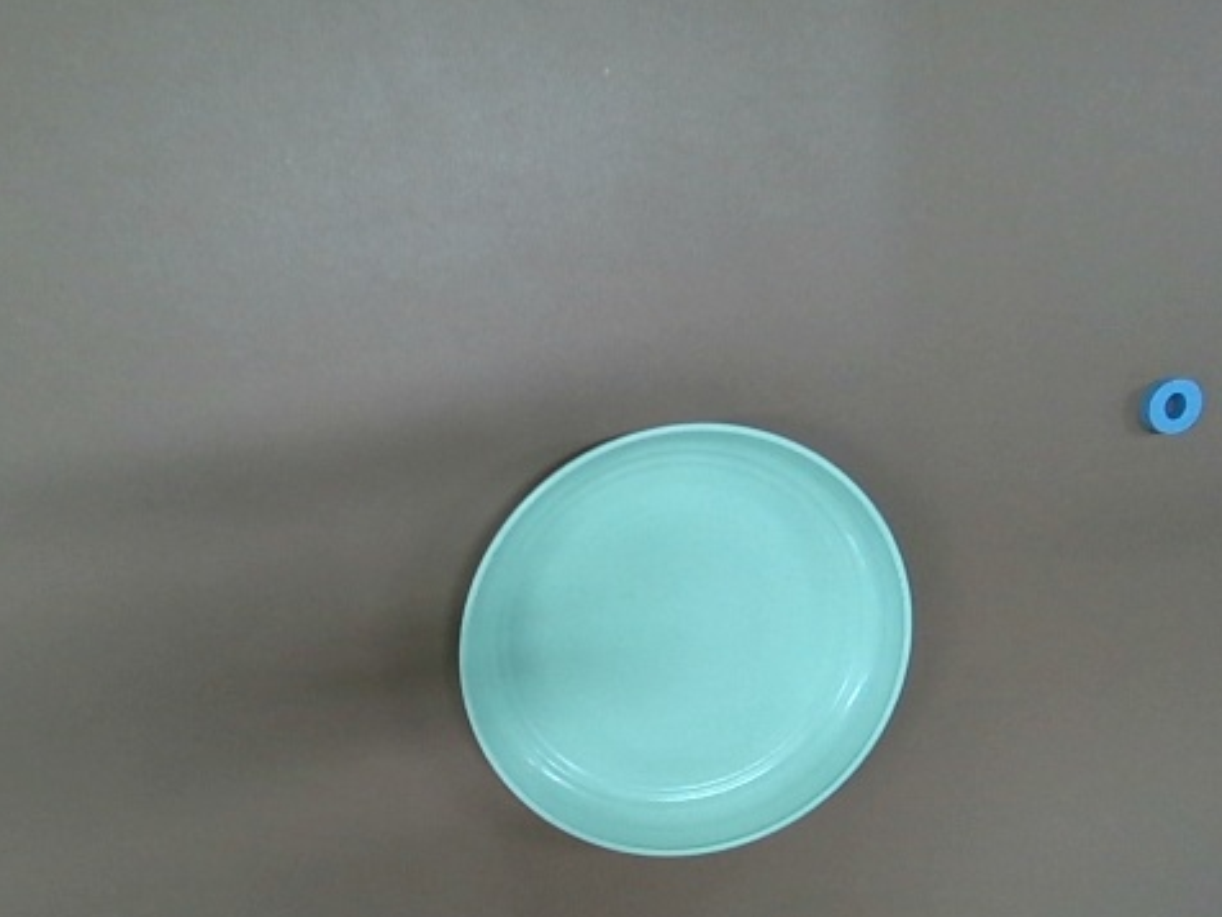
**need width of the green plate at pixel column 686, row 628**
19.6 cm, roughly.

